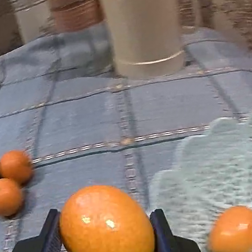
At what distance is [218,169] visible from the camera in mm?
221

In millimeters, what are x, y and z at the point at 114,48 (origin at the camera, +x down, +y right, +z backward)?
(-129, -19, -439)

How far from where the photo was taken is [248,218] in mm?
168

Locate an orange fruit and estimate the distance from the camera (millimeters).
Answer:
(234, 232), 165 millimeters

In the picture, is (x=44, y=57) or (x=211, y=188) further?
(x=44, y=57)

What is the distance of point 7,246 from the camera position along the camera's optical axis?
0.221 metres

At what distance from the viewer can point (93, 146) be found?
312 mm

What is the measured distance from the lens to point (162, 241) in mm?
92

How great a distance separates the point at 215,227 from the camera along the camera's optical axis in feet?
0.575

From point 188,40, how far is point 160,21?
0.497 ft

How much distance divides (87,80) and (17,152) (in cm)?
21.6

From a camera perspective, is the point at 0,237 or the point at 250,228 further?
the point at 0,237

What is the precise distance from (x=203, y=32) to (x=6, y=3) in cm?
46.2

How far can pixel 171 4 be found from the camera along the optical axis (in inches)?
14.92

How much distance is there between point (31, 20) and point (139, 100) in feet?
1.086

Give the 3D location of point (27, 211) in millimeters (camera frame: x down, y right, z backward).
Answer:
(86, -99, -252)

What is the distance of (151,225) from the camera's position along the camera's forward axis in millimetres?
104

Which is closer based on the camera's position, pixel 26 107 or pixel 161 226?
pixel 161 226

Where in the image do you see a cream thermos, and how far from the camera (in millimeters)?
(142,15), 376 millimeters
